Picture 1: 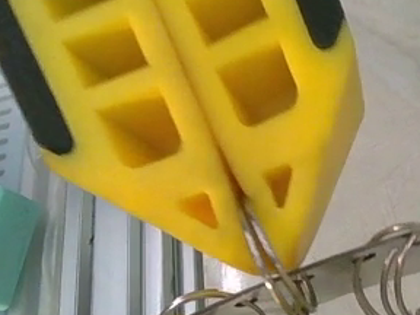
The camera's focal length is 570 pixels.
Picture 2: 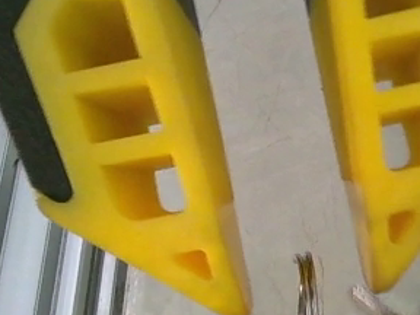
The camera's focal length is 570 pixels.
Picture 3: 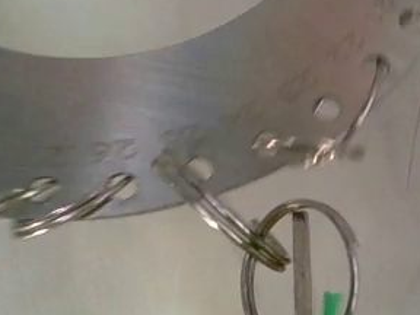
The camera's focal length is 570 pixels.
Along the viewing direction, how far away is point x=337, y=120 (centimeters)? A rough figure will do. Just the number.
14
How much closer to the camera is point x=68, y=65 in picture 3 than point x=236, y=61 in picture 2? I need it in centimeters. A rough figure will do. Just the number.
17
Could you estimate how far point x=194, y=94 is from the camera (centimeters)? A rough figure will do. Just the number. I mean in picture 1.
9
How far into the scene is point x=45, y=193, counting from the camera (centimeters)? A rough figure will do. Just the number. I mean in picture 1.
35
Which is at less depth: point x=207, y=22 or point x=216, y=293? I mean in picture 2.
point x=216, y=293
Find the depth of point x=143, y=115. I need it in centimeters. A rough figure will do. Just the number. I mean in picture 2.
10
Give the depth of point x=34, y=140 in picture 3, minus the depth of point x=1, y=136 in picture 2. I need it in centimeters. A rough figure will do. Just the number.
-19
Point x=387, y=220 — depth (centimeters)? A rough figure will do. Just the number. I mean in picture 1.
27
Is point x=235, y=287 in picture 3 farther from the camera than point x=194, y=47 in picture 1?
yes
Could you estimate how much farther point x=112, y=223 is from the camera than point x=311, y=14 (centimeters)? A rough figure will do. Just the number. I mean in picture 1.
24
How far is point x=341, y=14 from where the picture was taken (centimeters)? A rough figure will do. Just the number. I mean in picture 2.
8
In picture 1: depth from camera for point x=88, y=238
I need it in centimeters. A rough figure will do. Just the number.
33
